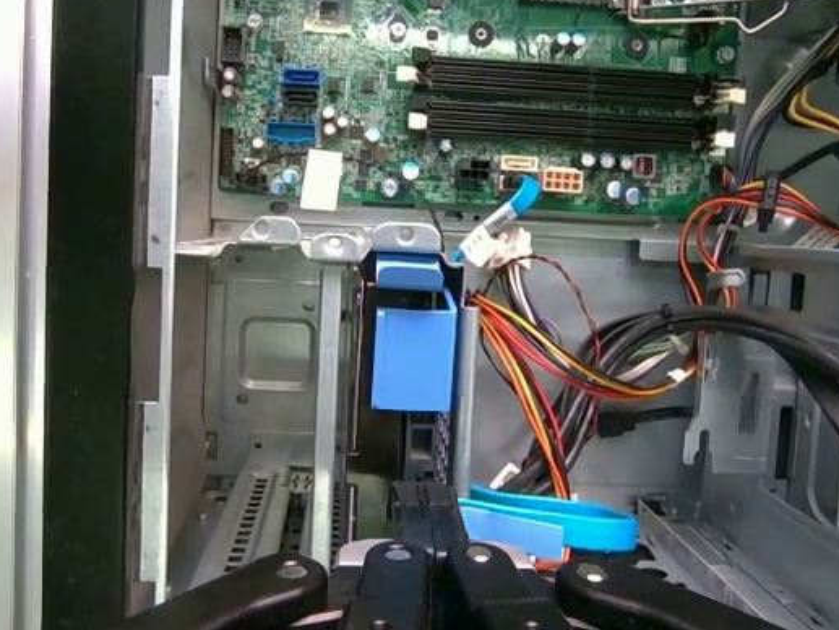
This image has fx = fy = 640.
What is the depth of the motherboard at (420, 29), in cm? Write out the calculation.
True size ≈ 24.3 cm
Edges: (223, 21), (735, 42)
Size in the image = √((735 - 223)² + (42 - 21)²) = 512 px
Distance = focal length · true size / size in the image = 640 · 24.3 / 512 = 30.4 cm
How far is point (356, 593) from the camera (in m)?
0.101
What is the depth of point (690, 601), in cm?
9.7
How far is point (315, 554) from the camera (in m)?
0.169
